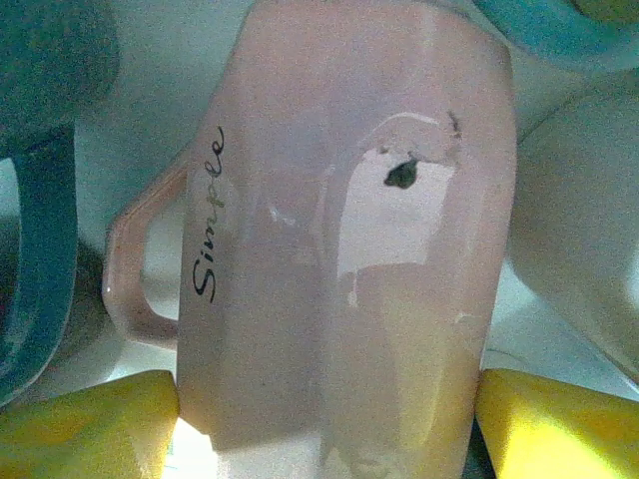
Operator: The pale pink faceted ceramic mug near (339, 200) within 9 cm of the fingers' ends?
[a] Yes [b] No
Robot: [a]
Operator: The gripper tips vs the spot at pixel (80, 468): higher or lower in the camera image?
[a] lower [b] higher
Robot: [b]
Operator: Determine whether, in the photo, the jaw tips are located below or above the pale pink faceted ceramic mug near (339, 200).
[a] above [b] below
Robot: [b]
